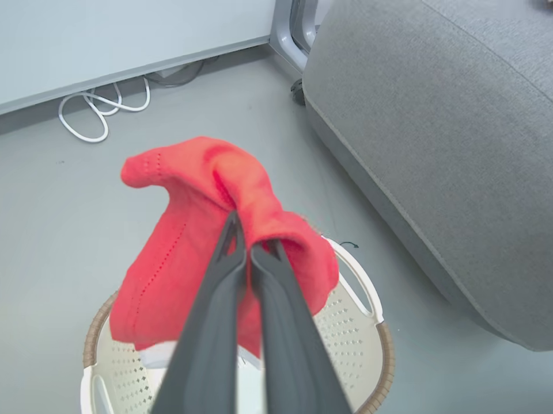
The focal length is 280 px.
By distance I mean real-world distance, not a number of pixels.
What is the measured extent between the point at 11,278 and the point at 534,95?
714 mm

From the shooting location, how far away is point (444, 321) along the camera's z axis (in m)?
0.494

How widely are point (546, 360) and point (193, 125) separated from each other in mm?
790

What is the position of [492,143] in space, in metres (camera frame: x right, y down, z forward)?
(0.223, -0.066, 0.300)

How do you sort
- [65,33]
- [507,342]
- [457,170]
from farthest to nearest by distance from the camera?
1. [507,342]
2. [65,33]
3. [457,170]

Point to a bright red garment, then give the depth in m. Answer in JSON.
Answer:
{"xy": [187, 230], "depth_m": 0.105}

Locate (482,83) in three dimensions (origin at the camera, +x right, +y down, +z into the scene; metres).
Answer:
(0.213, -0.129, 0.295)

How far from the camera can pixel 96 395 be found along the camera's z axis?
0.796ft

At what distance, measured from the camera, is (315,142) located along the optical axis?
0.641m

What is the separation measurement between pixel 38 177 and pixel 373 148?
0.601m

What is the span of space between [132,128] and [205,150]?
1.900 feet

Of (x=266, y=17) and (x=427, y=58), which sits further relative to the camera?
(x=266, y=17)

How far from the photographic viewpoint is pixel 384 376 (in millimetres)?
295

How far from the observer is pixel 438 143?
0.345 metres

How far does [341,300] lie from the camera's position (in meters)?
0.362

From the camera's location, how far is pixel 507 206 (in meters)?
0.306

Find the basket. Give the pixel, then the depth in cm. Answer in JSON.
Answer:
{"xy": [366, 322], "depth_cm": 33.4}

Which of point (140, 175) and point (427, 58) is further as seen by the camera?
point (427, 58)

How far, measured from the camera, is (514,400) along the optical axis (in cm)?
45.2
